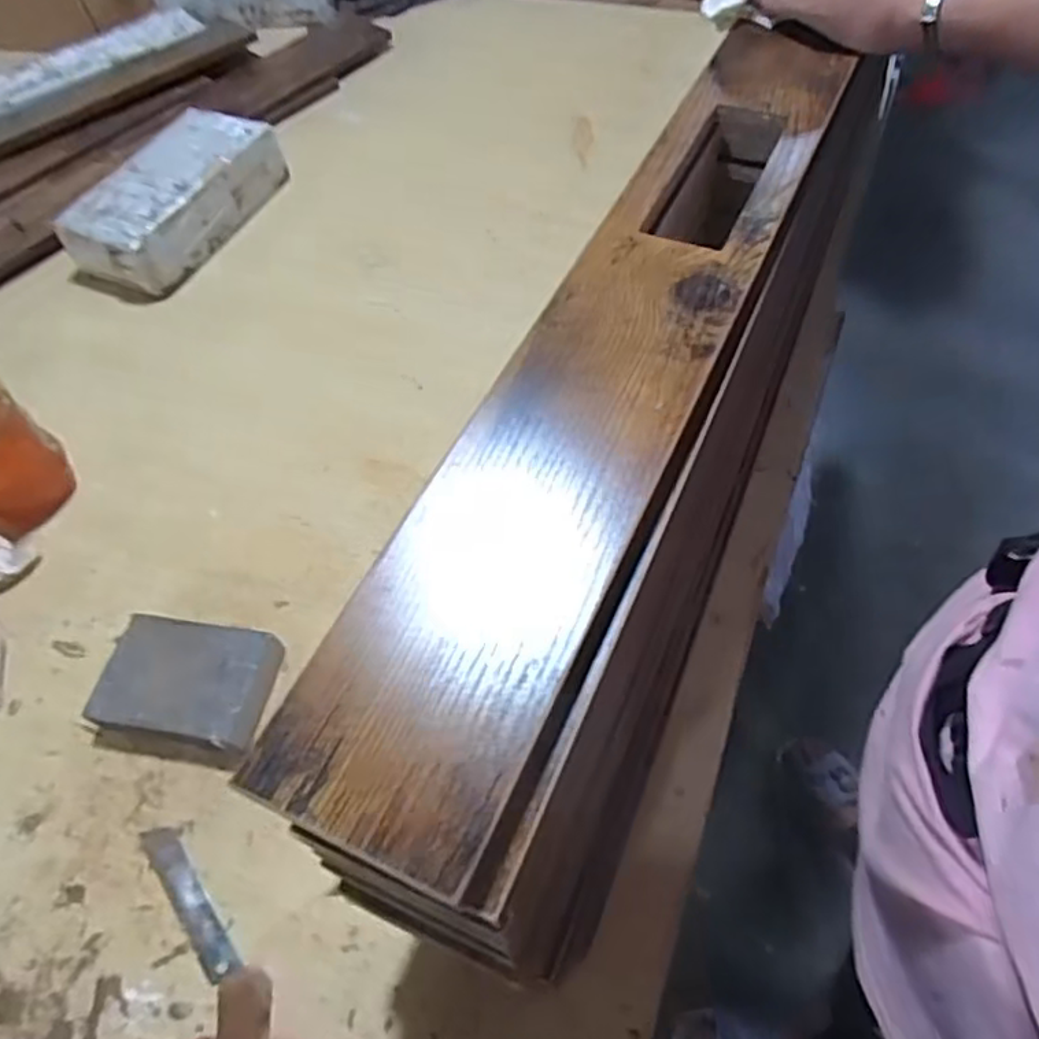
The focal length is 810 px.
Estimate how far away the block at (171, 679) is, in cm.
50.4
